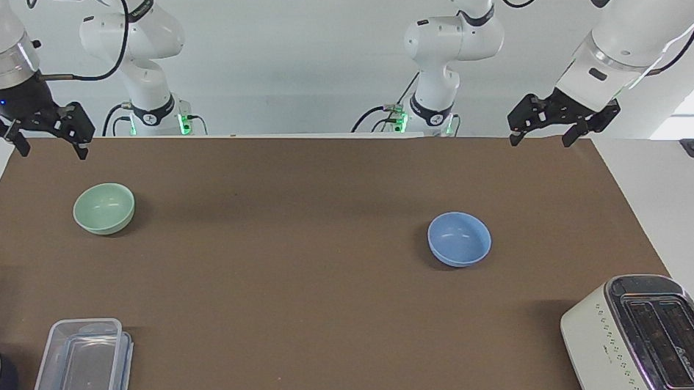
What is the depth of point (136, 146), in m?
1.217
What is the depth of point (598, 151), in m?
1.245
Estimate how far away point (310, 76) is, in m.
1.843
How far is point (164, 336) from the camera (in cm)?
90.8
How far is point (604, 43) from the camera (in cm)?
55.7
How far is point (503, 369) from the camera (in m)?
0.880
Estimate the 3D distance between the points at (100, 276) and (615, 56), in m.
0.981
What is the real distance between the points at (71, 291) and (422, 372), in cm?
74.6
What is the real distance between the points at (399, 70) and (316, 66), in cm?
34.0
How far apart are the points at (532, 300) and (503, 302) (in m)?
0.065
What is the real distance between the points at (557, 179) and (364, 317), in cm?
66.6
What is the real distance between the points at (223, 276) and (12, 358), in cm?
43.4
